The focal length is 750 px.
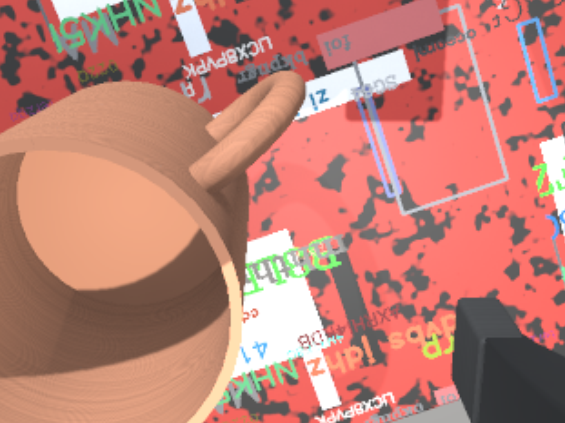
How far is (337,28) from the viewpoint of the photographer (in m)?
0.273

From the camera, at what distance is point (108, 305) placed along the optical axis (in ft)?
0.965

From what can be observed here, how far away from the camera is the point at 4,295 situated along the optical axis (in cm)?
25.5

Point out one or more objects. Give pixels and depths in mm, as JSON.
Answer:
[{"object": "mug", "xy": [89, 273], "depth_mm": 294}]

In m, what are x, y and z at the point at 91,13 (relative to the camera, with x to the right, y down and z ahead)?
(-0.070, -0.072, 0.269)

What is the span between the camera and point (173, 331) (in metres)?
0.265

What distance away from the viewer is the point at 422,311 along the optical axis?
1.007 feet

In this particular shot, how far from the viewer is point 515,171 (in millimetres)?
291

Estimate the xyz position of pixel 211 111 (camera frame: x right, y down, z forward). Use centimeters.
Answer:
(-2.7, -3.8, 28.1)

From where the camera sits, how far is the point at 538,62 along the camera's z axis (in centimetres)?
27.8

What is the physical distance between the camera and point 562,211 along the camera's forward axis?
29.6cm
